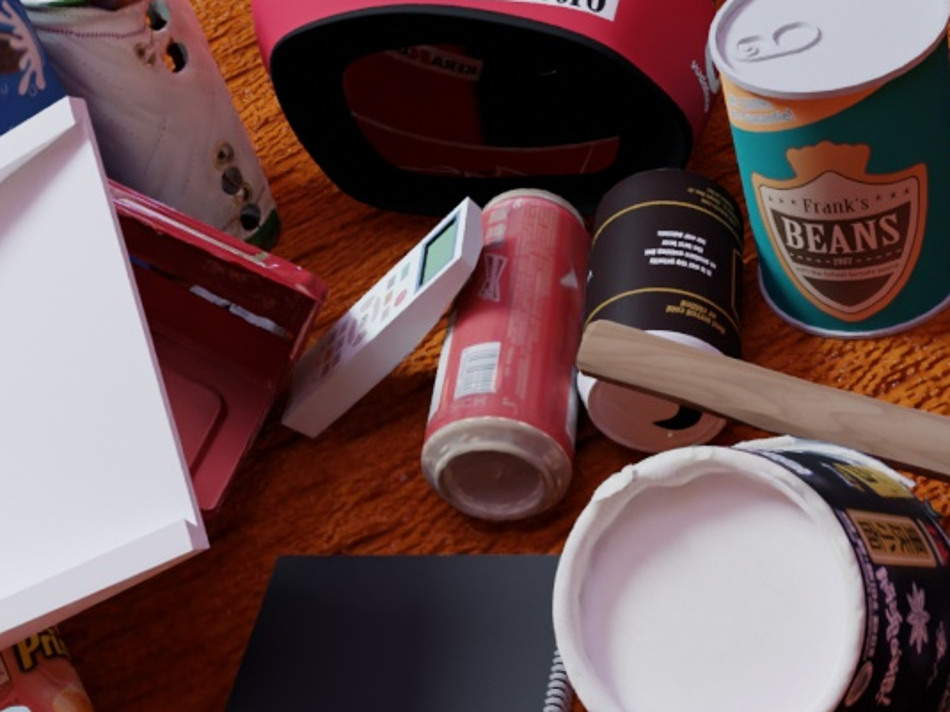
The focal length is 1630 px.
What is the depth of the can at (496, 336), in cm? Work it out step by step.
Opposite edges: (527, 189), (489, 521)
Real size across the view ≈ 15.7 cm
Size in pixels = √((527 - 489)² + (521 - 189)²) = 334 px
Depth = focal length · real size / size in pixels = 1630 · 15.7 / 334 = 76.6 cm
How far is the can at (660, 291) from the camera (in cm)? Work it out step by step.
Opposite edges: (676, 170), (651, 454)
Real size across the view ≈ 13.2 cm
Size in pixels = √((676 - 651)² + (454 - 170)²) = 285 px
Depth = focal length · real size / size in pixels = 1630 · 13.2 / 285 = 75.5 cm
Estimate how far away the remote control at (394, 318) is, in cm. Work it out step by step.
Opposite edges: (281, 422), (482, 234)
Real size across the view ≈ 13.3 cm
Size in pixels = √((482 - 281)² + (422 - 234)²) = 275 px
Depth = focal length · real size / size in pixels = 1630 · 13.3 / 275 = 78.8 cm
